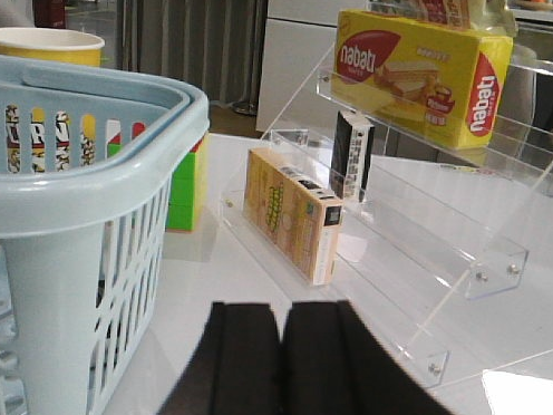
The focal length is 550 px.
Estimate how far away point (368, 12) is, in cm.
54.2
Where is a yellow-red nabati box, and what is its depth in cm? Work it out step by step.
Position in the image: (432, 78)
Edges: (408, 127), (427, 23)
Apparent span = √((427 - 408)² + (127 - 23)²) = 106 px
Actual span ≈ 9.0 cm
Depth = focal length × actual span / apparent span = 550 × 9.0 / 106 = 46.7 cm
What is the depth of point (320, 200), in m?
0.478
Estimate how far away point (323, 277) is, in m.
0.503
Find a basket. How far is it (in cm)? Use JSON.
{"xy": [42, 229], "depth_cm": 20.5}
